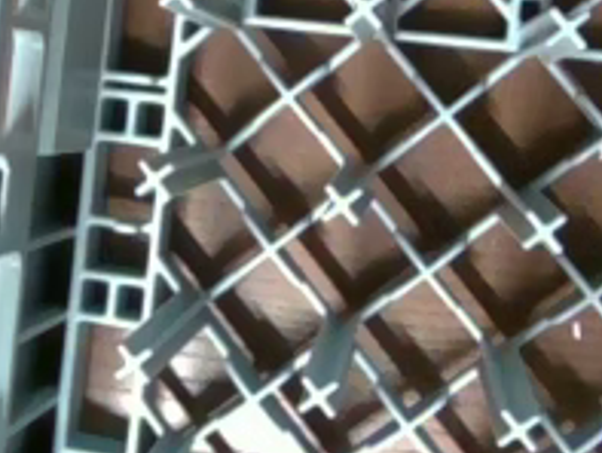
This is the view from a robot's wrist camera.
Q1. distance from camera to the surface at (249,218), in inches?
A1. 14.0in

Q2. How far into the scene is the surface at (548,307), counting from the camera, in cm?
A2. 36.0cm

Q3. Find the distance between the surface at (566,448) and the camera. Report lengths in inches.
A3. 13.6in

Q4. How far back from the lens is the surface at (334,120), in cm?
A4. 35.9cm

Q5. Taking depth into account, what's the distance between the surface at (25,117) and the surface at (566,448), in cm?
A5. 20.6cm

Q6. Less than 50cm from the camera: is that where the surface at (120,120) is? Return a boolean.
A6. True

